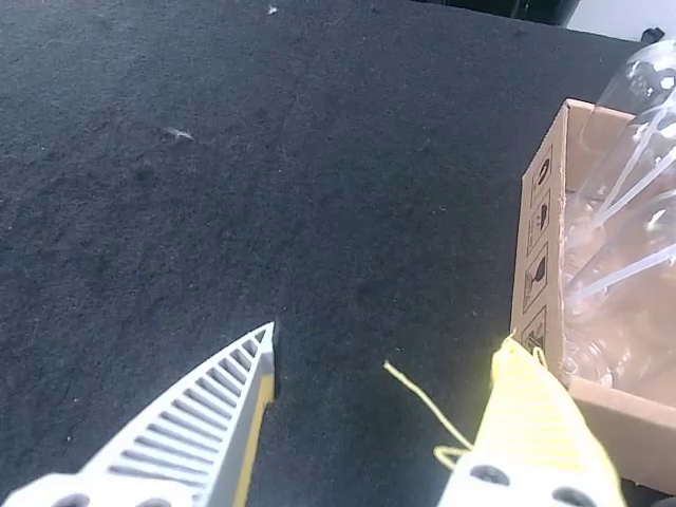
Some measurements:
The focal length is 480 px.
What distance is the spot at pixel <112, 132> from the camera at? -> around 0.270 m
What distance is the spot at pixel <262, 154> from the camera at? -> around 0.270 m
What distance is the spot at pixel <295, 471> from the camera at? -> around 0.175 m
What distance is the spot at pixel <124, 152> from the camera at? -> around 0.262 m
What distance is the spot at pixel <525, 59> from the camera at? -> around 0.351 m
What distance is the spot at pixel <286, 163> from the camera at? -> around 0.267 m
